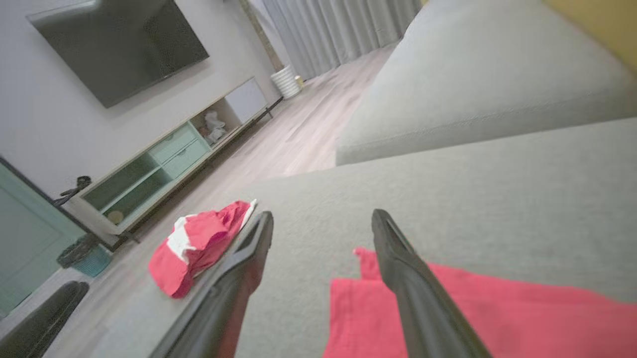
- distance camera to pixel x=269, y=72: 3.44 meters
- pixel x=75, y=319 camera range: 1.33 meters
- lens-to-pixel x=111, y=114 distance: 1.94 meters
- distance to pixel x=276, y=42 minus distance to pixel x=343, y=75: 0.68 meters
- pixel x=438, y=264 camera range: 0.20 meters
